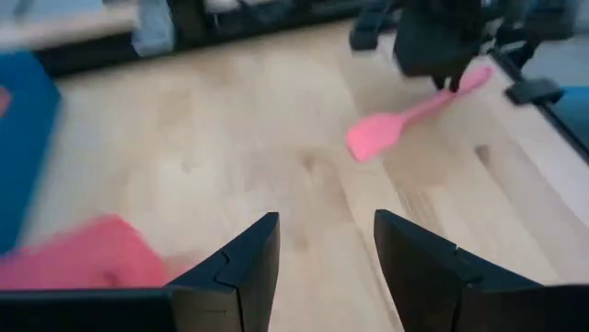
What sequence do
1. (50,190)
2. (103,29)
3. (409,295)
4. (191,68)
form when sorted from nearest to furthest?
(409,295) < (50,190) < (191,68) < (103,29)

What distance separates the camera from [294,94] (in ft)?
1.215

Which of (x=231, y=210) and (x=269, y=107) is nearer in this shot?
(x=231, y=210)

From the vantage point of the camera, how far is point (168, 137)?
35.1 cm

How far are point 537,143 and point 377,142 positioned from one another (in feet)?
0.533

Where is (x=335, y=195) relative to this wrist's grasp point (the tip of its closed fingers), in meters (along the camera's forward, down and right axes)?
(0.183, 0.006, 0.028)

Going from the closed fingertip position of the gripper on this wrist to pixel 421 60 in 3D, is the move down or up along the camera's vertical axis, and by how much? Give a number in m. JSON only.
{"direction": "up", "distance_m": 0.109}

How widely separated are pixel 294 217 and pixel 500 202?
191 millimetres

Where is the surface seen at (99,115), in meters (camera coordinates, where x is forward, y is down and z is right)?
(0.380, -0.069, -0.254)

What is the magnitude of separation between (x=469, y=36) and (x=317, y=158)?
0.173 meters

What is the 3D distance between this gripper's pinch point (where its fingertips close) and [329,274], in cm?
16.1

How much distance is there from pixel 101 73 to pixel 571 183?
581 millimetres

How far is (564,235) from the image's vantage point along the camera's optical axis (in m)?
0.253

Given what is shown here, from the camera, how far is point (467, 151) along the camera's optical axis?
0.306 meters

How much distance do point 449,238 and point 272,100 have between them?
0.804 feet

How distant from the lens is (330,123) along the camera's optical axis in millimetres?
342

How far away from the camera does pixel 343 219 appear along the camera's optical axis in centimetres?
27.9

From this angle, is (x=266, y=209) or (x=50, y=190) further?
(x=50, y=190)

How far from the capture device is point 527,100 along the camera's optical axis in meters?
0.328

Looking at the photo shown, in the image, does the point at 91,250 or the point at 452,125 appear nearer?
the point at 91,250

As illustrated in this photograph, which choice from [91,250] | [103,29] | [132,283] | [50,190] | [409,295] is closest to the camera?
[409,295]

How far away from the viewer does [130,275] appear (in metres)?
0.266

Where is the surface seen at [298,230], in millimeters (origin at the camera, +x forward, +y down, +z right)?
(277, 56, 1)

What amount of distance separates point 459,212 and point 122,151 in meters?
0.365

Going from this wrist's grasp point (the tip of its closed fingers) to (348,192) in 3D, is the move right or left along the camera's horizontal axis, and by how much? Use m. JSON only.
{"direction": "right", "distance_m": 0.040}

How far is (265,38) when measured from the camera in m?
0.437

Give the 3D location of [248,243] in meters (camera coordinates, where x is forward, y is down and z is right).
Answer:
(0.078, 0.020, -0.013)
